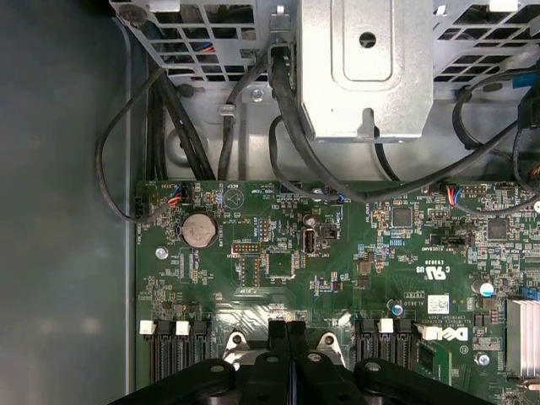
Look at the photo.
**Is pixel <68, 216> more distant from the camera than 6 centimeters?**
yes

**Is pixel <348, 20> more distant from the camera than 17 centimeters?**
no

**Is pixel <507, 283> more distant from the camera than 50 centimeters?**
no

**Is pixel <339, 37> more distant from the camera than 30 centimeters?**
no

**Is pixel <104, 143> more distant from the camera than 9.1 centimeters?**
yes

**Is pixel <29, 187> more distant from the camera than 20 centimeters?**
no

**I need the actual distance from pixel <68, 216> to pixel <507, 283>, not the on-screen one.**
24.1 centimeters

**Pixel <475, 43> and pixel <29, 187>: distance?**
20.3 centimeters

